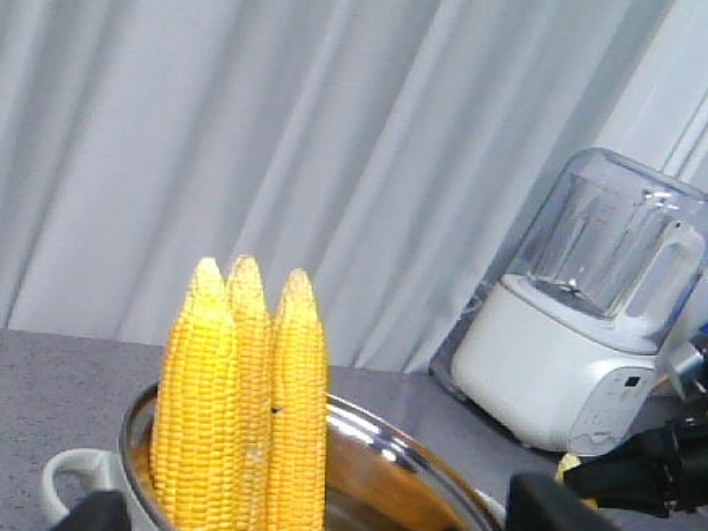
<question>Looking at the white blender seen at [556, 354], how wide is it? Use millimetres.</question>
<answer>about 215 mm</answer>
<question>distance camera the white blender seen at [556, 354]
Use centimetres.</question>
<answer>about 96.5 cm</answer>
